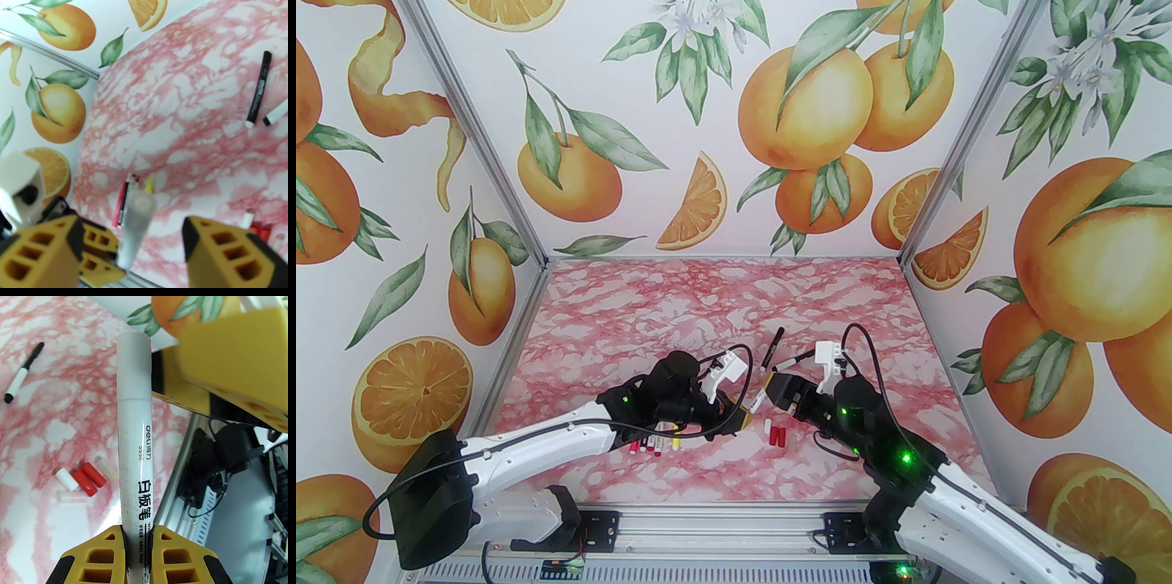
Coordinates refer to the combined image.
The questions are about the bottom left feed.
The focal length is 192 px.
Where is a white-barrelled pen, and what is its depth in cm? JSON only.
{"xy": [135, 464], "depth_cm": 7.6}
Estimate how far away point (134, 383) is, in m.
0.074
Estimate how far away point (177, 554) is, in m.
0.070
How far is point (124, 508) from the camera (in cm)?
8.0
